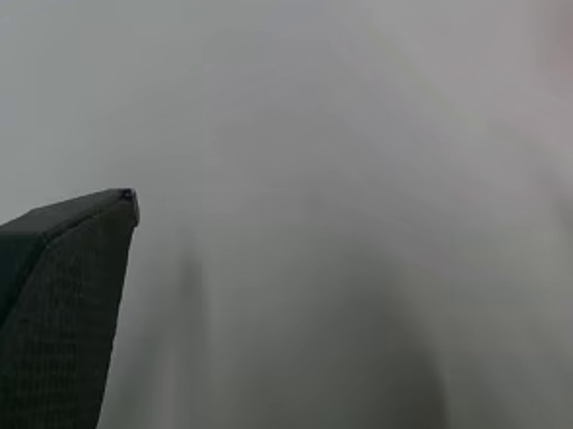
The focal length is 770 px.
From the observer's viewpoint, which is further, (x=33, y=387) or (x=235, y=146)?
(x=235, y=146)

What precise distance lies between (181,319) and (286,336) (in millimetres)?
18

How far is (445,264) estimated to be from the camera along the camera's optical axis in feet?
0.45

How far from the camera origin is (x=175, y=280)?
136 mm

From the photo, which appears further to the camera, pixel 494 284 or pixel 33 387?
pixel 494 284

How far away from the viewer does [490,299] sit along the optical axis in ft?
0.43

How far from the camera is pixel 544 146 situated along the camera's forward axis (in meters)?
0.16

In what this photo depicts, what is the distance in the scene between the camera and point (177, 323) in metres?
0.13

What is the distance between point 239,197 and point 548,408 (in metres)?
0.07

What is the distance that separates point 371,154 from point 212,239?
3.8cm

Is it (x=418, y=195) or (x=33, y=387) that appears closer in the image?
(x=33, y=387)

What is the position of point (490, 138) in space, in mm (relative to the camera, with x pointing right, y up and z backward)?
(43, 16, -158)

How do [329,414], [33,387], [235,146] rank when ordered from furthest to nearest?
[235,146] → [329,414] → [33,387]

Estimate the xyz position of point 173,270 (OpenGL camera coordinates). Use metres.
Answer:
(-0.020, -0.010, -0.137)

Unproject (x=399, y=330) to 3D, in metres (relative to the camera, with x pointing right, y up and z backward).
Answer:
(0.019, -0.019, -0.130)

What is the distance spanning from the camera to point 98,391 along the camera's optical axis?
0.294ft

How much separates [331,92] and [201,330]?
0.07 metres

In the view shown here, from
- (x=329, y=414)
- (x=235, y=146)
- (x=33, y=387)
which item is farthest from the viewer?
(x=235, y=146)

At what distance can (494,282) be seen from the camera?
5.29 inches

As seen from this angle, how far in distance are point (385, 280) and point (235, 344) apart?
0.093ft

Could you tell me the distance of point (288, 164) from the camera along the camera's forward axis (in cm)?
15.4

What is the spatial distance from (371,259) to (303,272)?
1.2 cm

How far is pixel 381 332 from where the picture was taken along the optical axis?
0.13 metres
